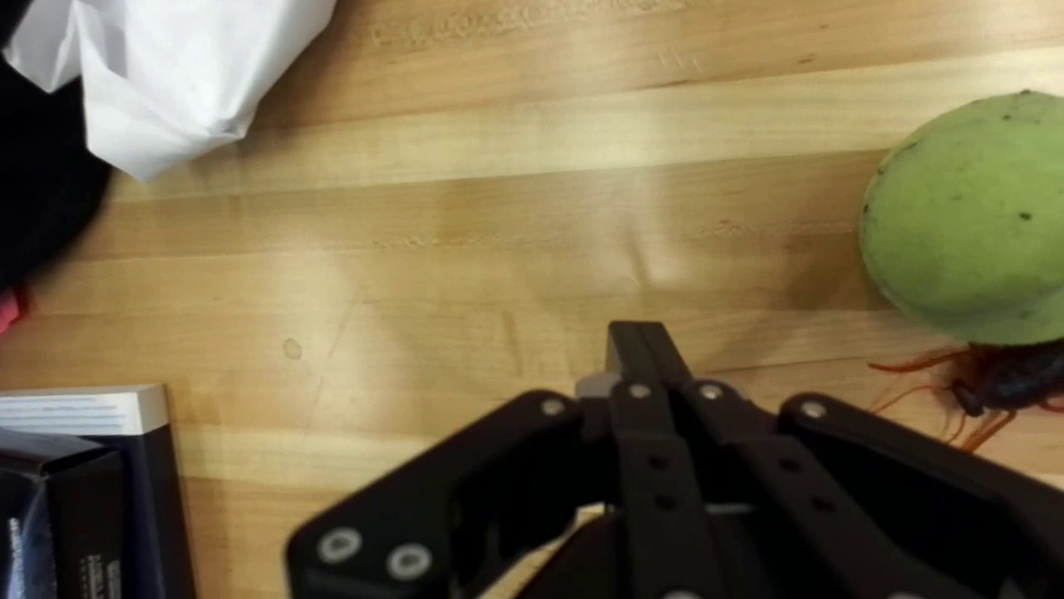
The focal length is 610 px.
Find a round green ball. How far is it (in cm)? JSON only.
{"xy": [973, 221], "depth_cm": 13.6}
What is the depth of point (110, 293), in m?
0.295
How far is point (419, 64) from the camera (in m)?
0.237
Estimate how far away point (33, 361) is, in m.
0.315
